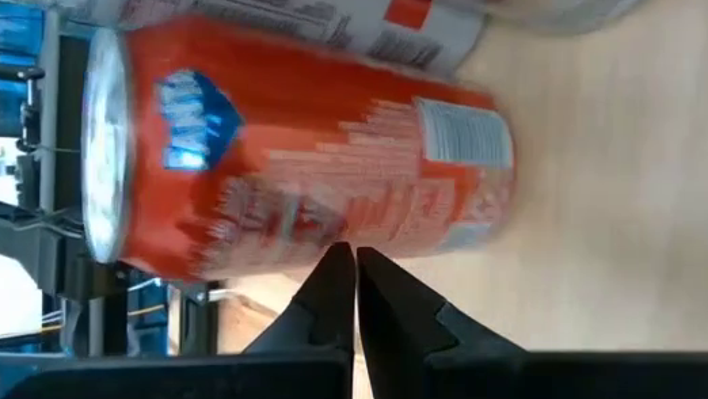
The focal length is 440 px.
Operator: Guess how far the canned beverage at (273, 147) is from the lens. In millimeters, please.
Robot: 104 mm
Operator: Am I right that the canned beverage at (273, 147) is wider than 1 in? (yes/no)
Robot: Yes
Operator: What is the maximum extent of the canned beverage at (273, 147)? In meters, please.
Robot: 0.131 m
